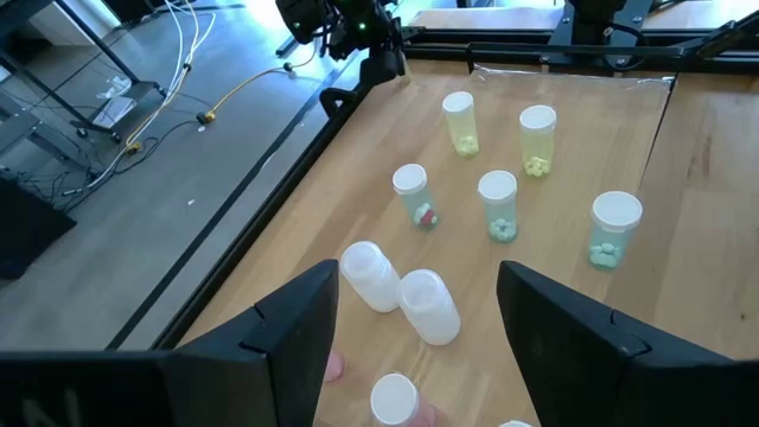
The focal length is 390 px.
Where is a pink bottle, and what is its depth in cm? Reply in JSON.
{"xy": [401, 408], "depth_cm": 20.6}
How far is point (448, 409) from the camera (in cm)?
25.3
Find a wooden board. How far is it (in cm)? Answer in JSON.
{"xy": [344, 209], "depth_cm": 58.6}
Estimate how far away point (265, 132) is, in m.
2.354
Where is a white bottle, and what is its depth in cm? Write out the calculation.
Location: (368, 271)
Edge pixels: (356, 289), (390, 263)
Span in pixels = √((390 − 356)² + (289 − 263)²) = 43 px
Real span ≈ 3.1 cm
Distance = focal length × real span ÷ span in pixels = 390 × 3.1 ÷ 43 = 28.1 cm
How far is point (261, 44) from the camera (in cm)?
313.4
